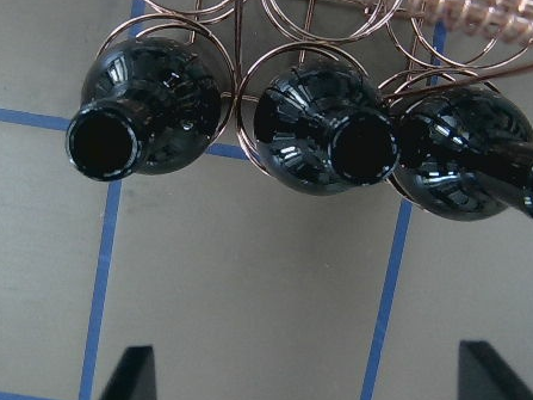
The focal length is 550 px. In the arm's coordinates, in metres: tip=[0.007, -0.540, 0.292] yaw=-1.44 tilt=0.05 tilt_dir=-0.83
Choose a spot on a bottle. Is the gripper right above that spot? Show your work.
Bottle: pixel (147, 120)
Spot straight below the gripper: (264, 203)
Offset right in the image ≈ -0.050 m
Offset up in the image ≈ 0.069 m
Image right, in the arm's axes = (cos(yaw), sin(yaw)) = (cos(-1.44), sin(-1.44)) = (0.130, -0.991)
Image up, in the arm's axes = (-sin(yaw), cos(yaw)) = (0.991, 0.130)
Move = offset right × image right + offset up × image up = -0.050 × (0.130, -0.991) + 0.069 × (0.991, 0.130) = (0.062, 0.059) m
Goal = tip + move = (0.007, -0.540) + (0.062, 0.059) = (0.069, -0.481) m
Distance to move = √(0.062² + 0.059²) = 0.086 m
Lined up (within 0.02 m)? 0.086 ≥ 0.02, so no
